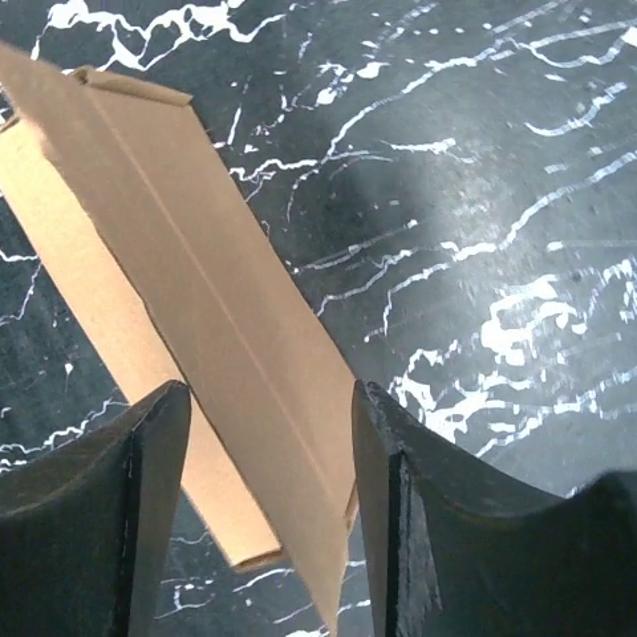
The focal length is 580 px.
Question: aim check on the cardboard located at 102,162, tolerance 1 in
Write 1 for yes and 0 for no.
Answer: 0

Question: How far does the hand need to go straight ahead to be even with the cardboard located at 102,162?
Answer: 6.3 cm

